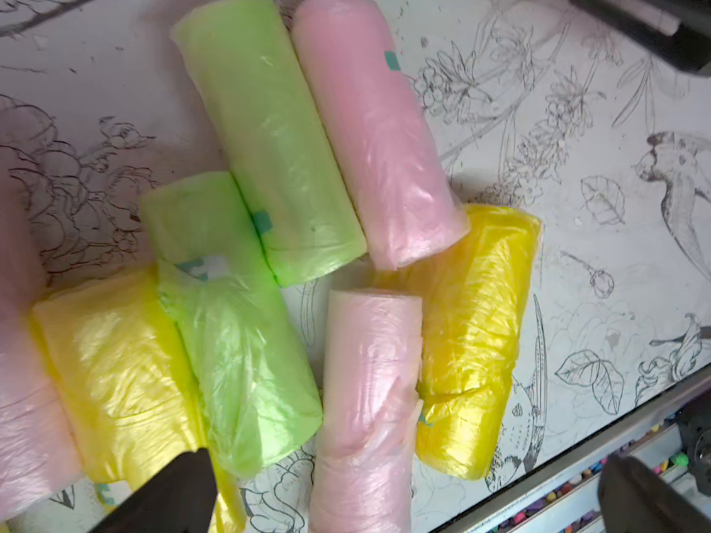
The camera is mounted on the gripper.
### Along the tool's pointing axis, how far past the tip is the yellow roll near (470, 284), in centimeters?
14.1 centimeters

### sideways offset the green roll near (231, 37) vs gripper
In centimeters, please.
Left 8.4 centimeters

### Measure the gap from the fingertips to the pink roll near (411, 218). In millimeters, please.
145 millimeters

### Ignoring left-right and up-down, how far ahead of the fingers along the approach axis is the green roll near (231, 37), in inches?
6.1 inches

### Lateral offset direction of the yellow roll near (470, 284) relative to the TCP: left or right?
Right

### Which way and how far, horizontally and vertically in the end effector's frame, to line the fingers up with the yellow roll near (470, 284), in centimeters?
Right 3.3 centimeters, down 4.2 centimeters

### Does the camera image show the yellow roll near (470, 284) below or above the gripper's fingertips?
Above

